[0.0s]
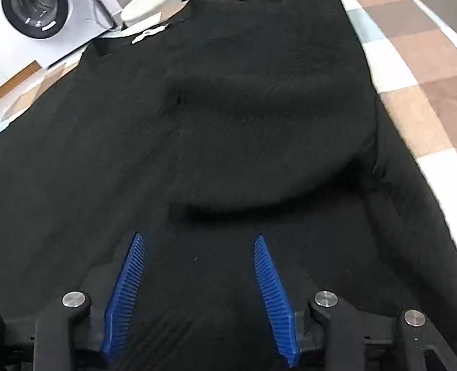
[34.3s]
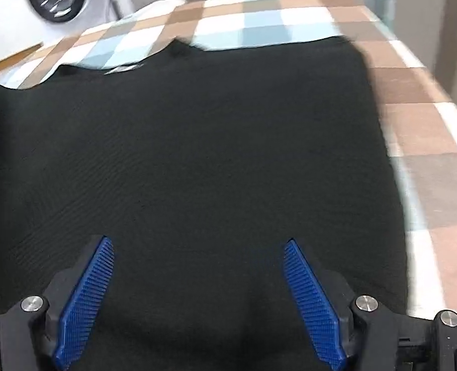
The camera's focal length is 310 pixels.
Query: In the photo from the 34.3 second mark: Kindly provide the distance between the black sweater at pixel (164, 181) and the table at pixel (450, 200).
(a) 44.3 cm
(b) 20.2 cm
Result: (b) 20.2 cm
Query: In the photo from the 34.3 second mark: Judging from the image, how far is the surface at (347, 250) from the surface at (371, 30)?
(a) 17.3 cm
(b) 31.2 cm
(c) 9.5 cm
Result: (b) 31.2 cm
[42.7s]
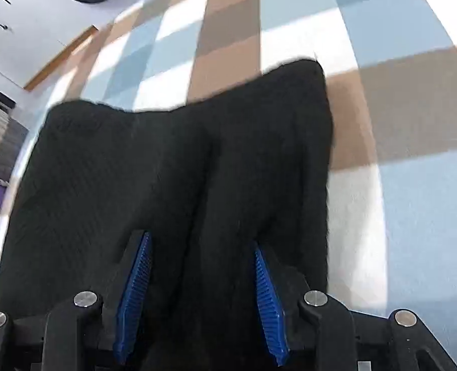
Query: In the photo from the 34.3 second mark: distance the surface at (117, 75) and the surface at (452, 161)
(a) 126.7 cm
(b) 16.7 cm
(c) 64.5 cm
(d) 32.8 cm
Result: (d) 32.8 cm
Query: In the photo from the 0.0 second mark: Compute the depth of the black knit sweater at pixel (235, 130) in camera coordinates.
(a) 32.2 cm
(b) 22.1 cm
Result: (b) 22.1 cm
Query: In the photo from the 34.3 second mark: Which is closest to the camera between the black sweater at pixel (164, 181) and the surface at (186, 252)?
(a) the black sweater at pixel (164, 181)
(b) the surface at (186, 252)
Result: (b) the surface at (186, 252)
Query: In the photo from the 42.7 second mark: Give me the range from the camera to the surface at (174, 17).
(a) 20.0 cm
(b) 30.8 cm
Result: (b) 30.8 cm
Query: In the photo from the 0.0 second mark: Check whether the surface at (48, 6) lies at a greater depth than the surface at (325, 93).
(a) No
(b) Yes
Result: (b) Yes
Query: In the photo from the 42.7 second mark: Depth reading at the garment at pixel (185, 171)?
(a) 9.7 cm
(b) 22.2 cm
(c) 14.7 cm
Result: (c) 14.7 cm
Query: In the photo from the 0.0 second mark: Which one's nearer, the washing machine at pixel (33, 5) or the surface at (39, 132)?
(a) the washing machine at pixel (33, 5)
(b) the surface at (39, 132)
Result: (b) the surface at (39, 132)
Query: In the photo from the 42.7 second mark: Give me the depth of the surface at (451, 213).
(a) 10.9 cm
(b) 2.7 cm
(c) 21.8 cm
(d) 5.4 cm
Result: (a) 10.9 cm
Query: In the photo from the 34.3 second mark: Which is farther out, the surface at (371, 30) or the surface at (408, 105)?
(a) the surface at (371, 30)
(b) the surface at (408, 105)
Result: (a) the surface at (371, 30)
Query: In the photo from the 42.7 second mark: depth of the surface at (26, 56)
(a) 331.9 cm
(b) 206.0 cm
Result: (b) 206.0 cm
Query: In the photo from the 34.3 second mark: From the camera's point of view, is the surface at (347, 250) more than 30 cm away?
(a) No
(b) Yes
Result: (a) No
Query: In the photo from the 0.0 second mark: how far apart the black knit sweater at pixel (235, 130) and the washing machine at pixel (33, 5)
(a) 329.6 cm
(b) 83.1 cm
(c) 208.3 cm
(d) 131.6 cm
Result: (c) 208.3 cm
